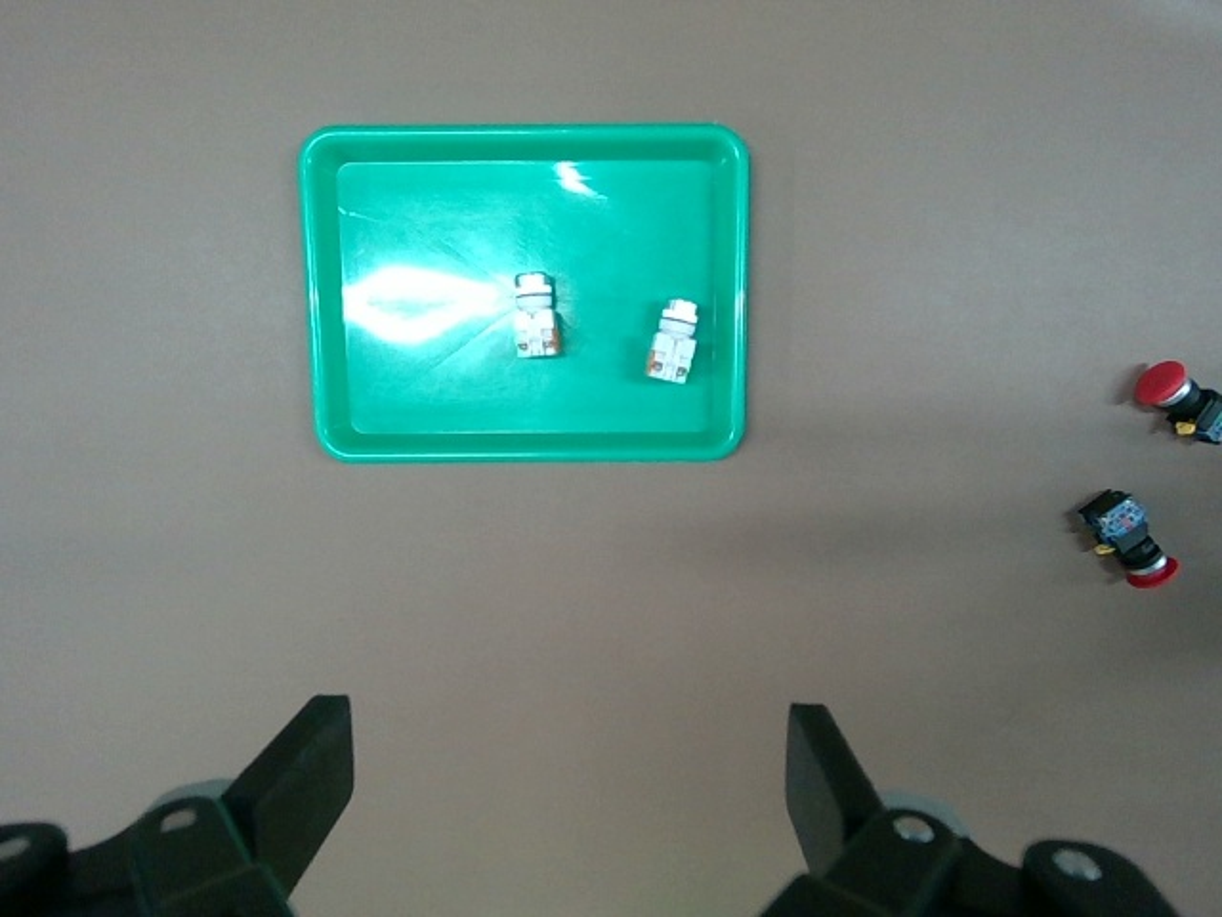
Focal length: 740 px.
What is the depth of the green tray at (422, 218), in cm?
57.2
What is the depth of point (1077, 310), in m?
0.594
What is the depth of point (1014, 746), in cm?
65.4
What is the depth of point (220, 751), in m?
0.646
